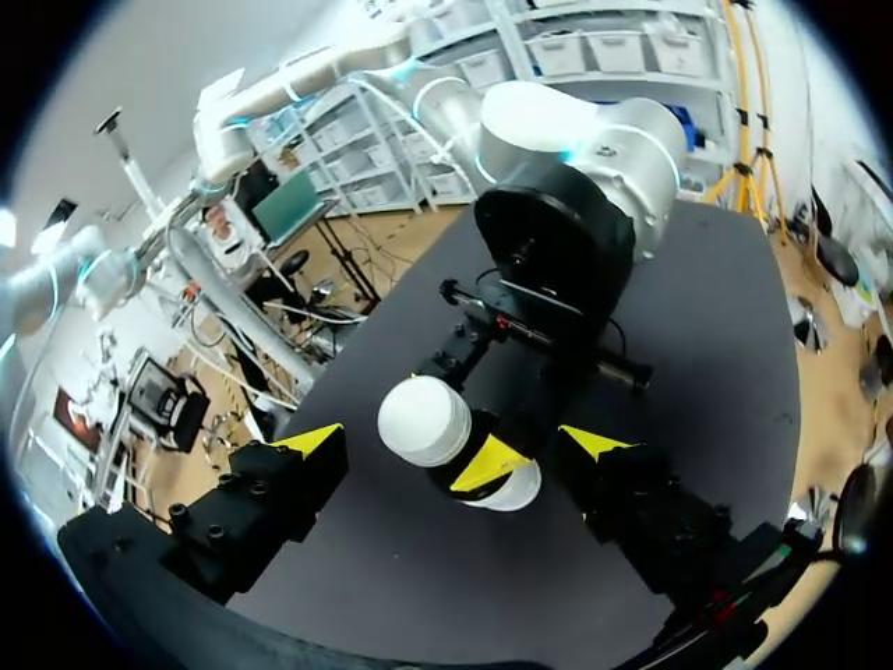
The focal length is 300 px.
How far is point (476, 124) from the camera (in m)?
0.321
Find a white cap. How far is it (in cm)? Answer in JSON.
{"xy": [423, 415], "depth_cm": 12.2}
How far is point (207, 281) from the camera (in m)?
0.800
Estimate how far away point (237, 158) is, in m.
0.431
